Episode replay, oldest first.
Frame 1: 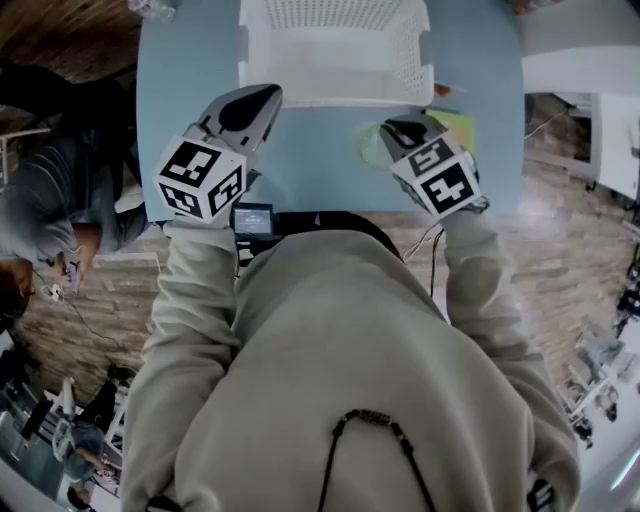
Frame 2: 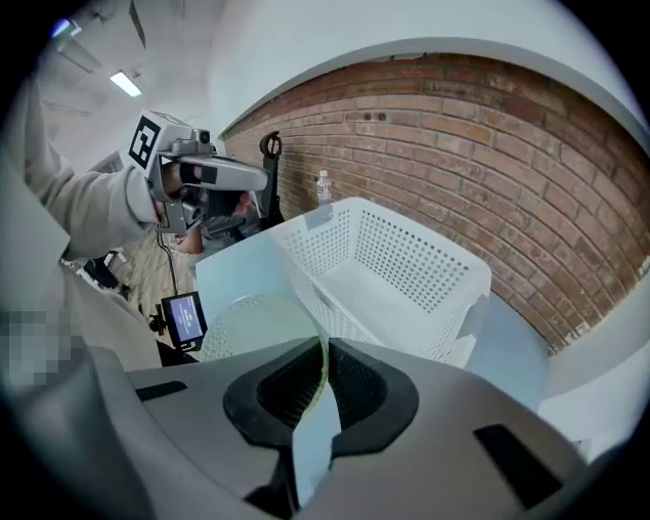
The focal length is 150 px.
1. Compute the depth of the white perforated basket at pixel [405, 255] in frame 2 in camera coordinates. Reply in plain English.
13.4 inches or so.
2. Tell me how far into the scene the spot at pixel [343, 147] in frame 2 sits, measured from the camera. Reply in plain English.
Somewhere near 26.2 inches.
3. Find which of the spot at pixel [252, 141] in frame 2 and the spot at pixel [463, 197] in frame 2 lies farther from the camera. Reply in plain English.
The spot at pixel [252, 141] in frame 2 is farther.
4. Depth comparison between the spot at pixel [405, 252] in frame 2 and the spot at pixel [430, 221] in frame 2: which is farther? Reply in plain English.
My answer is the spot at pixel [430, 221] in frame 2.
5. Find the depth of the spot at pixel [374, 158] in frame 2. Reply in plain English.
22.7 inches or so.
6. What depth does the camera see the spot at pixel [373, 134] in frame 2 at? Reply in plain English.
Looks like 20.4 inches.
